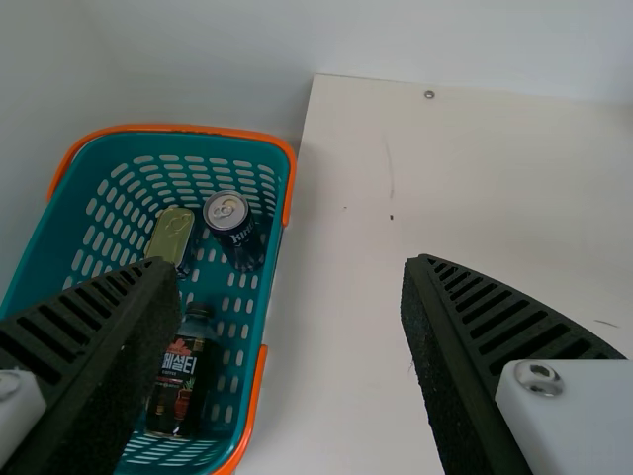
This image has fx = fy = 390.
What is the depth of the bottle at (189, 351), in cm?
45.8
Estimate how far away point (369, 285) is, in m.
0.438
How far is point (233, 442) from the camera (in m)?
0.320
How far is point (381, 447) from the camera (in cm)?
37.0
